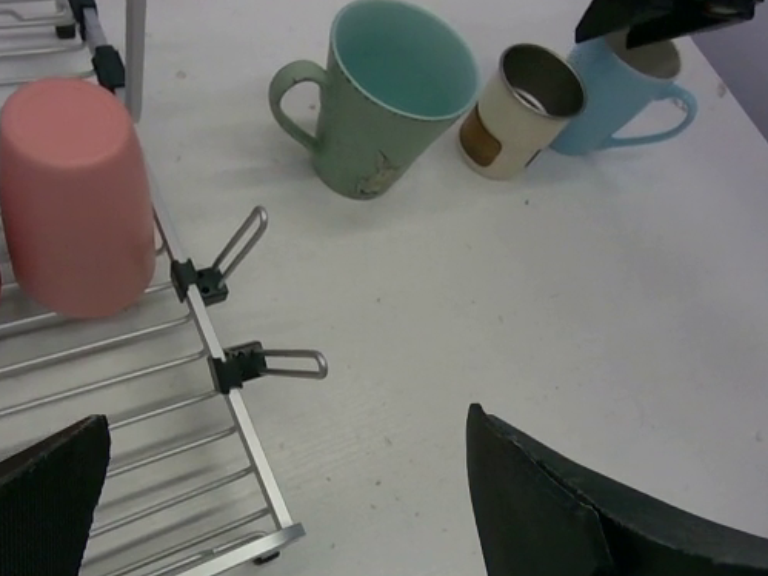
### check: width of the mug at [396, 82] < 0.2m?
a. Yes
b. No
a

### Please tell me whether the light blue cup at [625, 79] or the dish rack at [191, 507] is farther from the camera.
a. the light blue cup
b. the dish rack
a

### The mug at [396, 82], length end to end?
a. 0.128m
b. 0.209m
a

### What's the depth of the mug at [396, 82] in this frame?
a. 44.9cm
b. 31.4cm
a

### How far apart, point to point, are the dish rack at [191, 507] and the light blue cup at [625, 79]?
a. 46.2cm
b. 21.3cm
a

